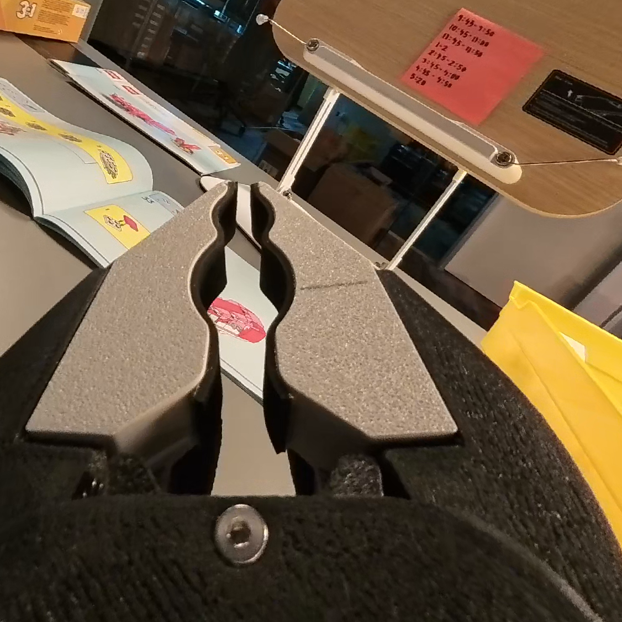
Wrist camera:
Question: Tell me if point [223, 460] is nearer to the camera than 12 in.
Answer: Yes

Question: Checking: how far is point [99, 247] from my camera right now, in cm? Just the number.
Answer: 24.1

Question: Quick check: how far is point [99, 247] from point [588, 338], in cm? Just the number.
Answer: 33.0

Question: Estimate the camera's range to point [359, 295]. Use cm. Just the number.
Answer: 9.3

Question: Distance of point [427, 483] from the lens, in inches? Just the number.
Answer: 2.6

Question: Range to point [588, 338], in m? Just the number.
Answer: 0.346

